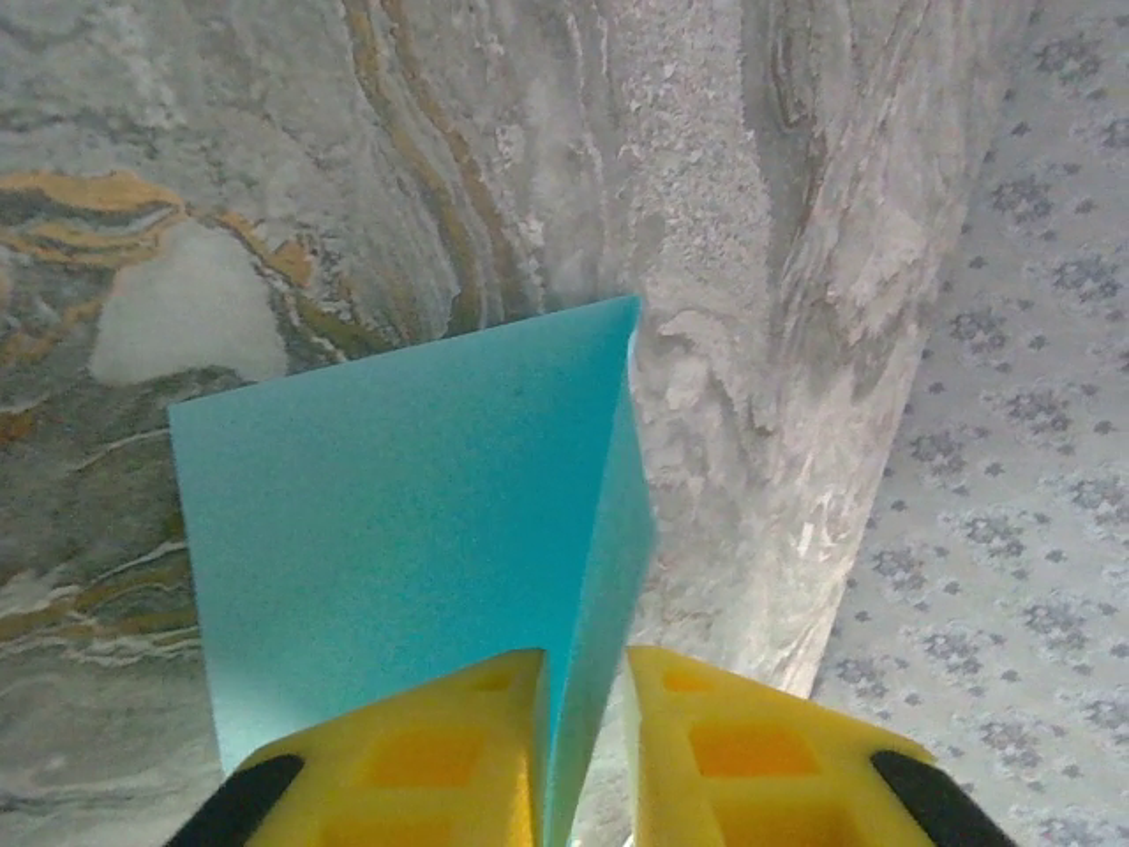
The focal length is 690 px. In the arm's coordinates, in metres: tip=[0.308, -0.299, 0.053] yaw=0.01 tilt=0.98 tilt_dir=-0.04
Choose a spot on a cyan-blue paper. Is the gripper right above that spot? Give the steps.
Cyan-blue paper: at (406, 516)
Where the gripper would land: (407, 591)
Gap right in the picture ≈ 0.002 m
Gap up in the picture ≈ 0.013 m
Picture right, in the arm's axes = (cos(yaw), sin(yaw)) = (cos(0.01), sin(0.01)) = (1.000, 0.010)
Picture up, in the arm's axes = (-sin(yaw), cos(yaw)) = (-0.010, 1.000)
Move = gap right × picture right + gap up × picture up = 0.002 × (1.000, 0.010) + 0.013 × (-0.010, 1.000) = (0.002, 0.013) m
Goal = tip + move = (0.308, -0.299) + (0.002, 0.013) = (0.310, -0.286) m
Length of the move = √(0.002² + 0.013²) = 0.013 m
Lined up (within 0.02 m)? 0.013 < 0.02, so yes
